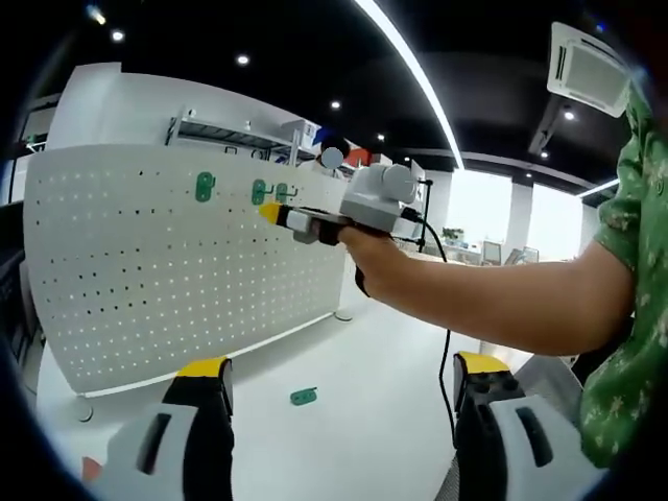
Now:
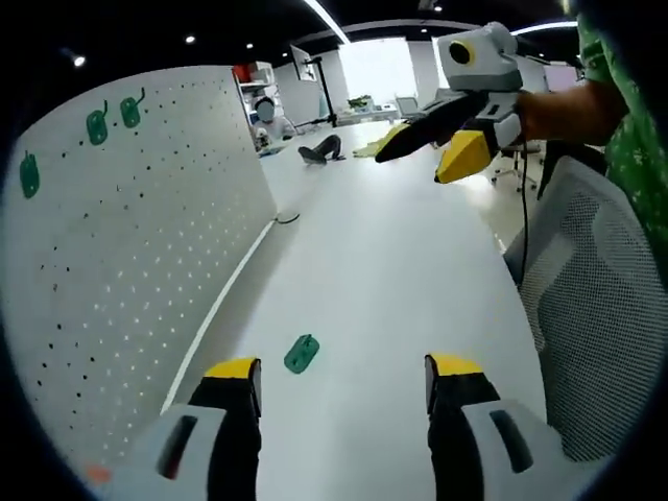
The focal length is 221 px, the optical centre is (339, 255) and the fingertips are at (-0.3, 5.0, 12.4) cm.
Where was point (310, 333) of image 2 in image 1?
[316, 387]
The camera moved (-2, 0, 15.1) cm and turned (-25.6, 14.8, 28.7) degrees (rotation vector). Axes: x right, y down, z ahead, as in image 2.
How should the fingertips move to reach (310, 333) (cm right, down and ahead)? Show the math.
Same point in image 1: (316, 387)
Lens distortion: too large to triangulate
Depth ≈ 24.2 cm
Right of the camera ≈ -3.4 cm
Down from the camera ≈ 8.9 cm
From the fingertips = (right, down, depth) − fingertips = (-3.4, 8.9, 24.2) − (-0.3, 5.0, 12.4) = (-3.1, 3.9, 11.8) cm
If I closed now, would that point be between the fingertips? no
